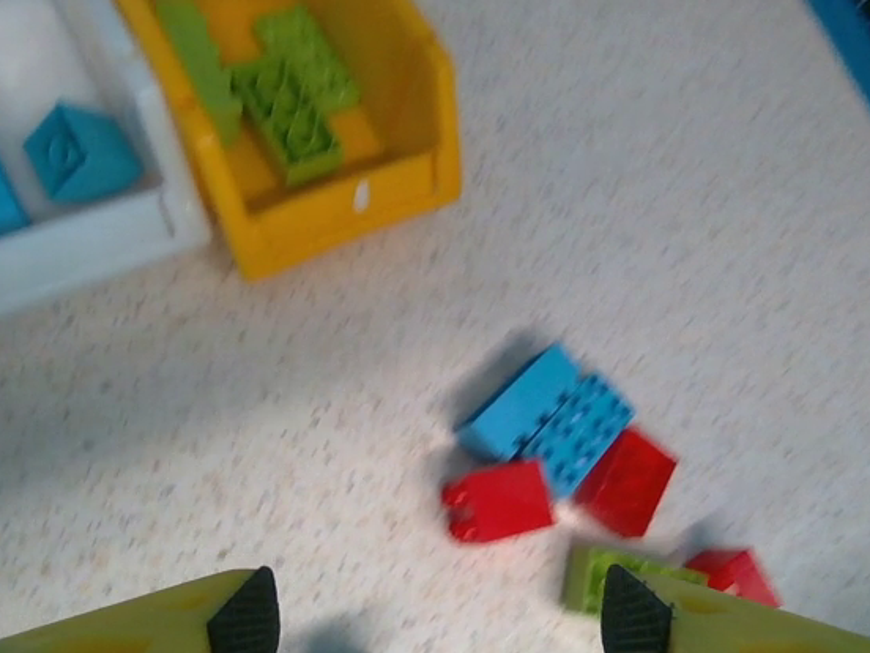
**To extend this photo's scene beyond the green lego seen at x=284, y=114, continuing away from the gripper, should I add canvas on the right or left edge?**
left

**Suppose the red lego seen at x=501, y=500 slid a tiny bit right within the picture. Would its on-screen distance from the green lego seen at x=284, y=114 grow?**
yes

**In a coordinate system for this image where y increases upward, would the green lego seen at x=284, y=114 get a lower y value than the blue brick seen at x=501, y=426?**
no

